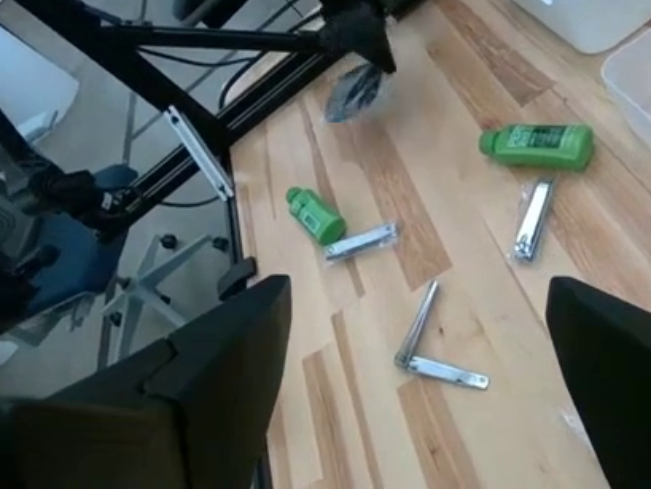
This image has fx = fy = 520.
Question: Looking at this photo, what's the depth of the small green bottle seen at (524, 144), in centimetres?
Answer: 45.2 centimetres

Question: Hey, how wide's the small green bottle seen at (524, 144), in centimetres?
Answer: 3.7 centimetres

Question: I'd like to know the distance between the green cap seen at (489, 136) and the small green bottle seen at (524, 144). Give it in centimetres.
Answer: 4.2 centimetres

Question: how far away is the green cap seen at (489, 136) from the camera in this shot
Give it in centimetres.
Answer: 48.5 centimetres

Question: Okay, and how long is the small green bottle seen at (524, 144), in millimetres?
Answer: 102 millimetres

